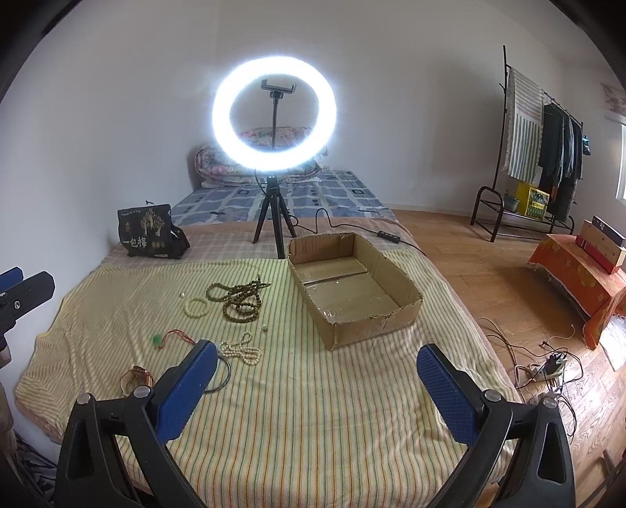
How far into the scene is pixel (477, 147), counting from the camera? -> Approximately 155.5 cm.
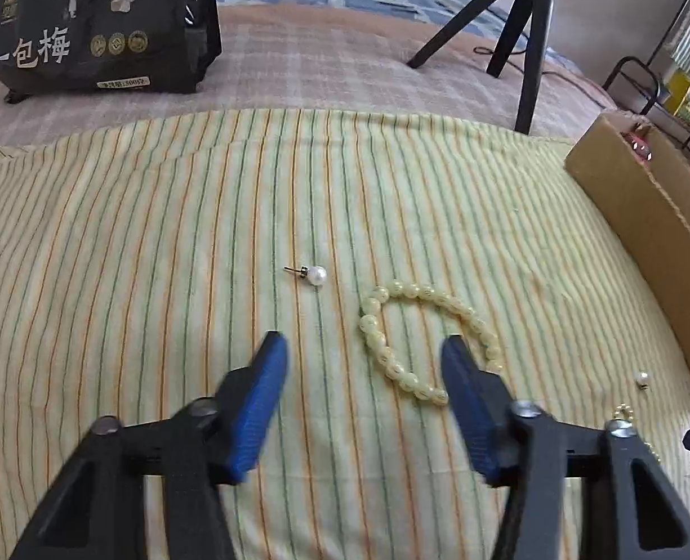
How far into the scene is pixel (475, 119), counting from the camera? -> Approximately 25.7 cm.
